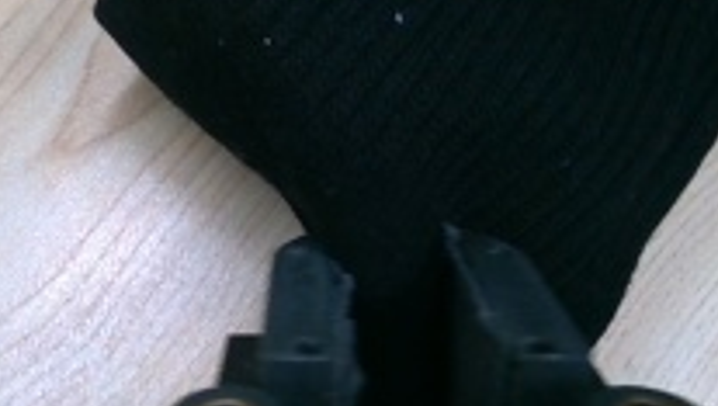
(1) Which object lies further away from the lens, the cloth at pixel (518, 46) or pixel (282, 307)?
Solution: the cloth at pixel (518, 46)
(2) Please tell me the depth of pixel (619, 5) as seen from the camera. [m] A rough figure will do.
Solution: 0.11 m
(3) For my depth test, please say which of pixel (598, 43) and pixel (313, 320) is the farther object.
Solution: pixel (598, 43)
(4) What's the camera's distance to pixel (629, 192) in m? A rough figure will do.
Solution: 0.10 m
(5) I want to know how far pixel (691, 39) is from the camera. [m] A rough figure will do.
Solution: 0.11 m
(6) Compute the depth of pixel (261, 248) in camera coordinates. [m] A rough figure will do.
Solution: 0.12 m
